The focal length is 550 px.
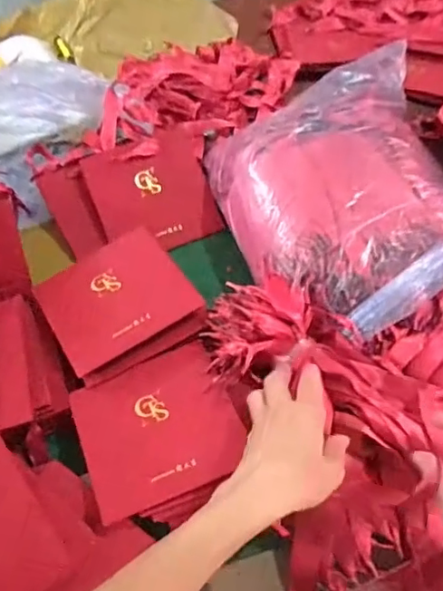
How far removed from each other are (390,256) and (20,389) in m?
0.36

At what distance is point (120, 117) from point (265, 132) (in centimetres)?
18.7

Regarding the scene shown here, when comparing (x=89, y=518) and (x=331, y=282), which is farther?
(x=331, y=282)

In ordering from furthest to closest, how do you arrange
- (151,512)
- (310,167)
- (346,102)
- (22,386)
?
1. (346,102)
2. (310,167)
3. (22,386)
4. (151,512)

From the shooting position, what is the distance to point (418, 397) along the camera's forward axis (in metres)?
0.48

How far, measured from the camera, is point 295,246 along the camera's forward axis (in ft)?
1.80

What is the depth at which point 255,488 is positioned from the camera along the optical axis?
13.70 inches

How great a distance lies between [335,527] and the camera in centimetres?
43.4

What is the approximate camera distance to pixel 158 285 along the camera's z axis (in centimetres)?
55.6

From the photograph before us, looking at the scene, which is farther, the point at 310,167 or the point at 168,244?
the point at 168,244

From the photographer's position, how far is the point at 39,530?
430 millimetres

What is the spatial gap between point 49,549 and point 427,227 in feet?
1.47

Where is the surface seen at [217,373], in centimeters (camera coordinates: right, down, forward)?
(-0.4, 7.4, 50.4)

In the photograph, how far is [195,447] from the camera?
18.44 inches

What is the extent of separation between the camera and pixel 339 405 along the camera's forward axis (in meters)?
0.46

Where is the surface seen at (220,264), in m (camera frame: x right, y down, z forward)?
(-0.002, -0.033, 0.653)

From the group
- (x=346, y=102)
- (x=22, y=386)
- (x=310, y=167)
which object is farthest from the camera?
(x=346, y=102)

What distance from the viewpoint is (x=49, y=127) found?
2.488ft

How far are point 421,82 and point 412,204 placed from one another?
0.34 m

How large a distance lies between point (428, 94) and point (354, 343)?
461 mm

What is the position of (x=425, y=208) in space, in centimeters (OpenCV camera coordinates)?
(19.5, -7.9, 55.4)

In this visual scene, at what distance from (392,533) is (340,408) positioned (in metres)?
0.11
